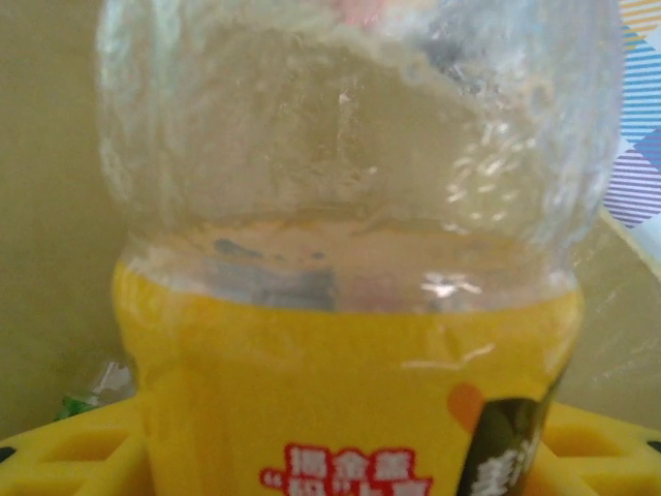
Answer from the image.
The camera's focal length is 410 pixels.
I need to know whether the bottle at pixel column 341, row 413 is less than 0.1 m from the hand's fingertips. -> Yep
